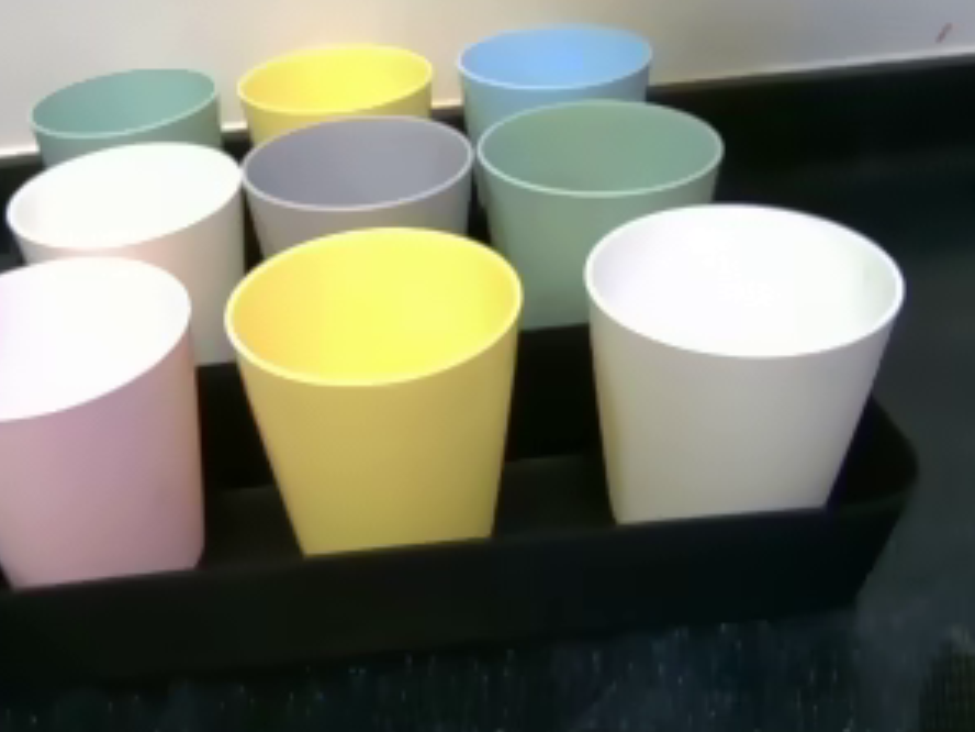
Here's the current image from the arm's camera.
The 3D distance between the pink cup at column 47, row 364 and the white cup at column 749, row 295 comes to 19.4 centimeters.
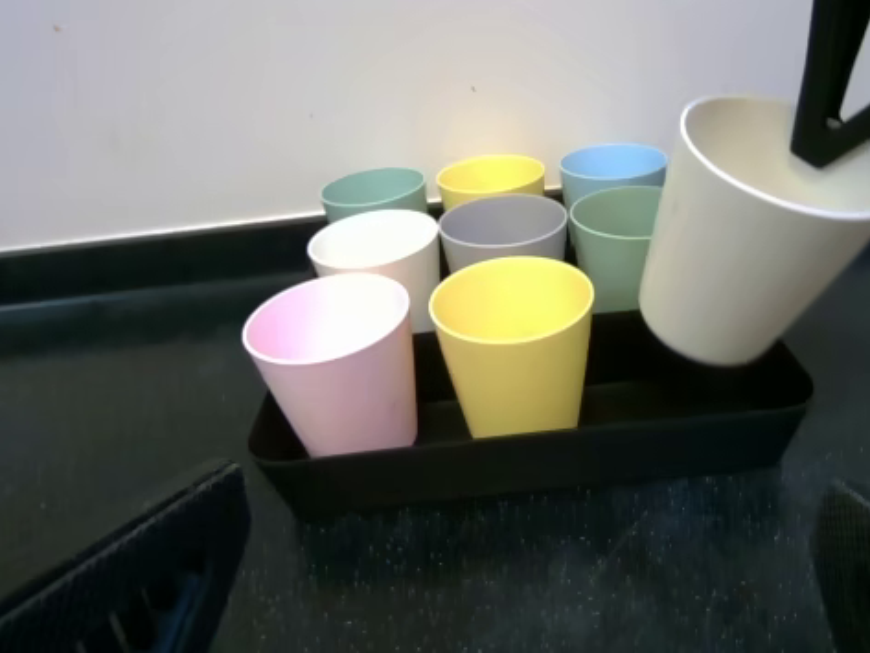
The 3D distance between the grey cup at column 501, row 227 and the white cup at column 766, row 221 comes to 21.6 centimeters.
